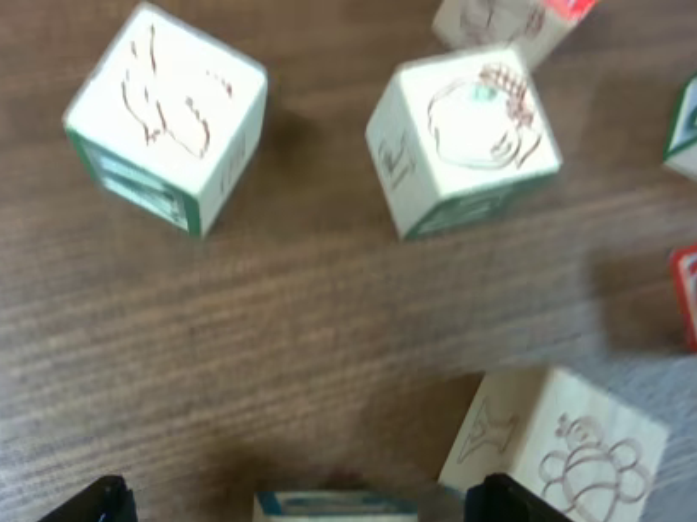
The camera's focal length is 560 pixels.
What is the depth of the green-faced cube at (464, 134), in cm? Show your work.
Actual size ≈ 3.9 cm
Opposite edges: (375, 165), (541, 108)
Size in pixels = sqrt((541 - 375)^2 + (165 - 108)^2) = 176 px
Depth = focal length * actual size / size in pixels = 560 * 3.9 / 176 = 12.4 cm
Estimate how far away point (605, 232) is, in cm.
15.2
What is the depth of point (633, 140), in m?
0.158
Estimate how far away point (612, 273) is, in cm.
15.0
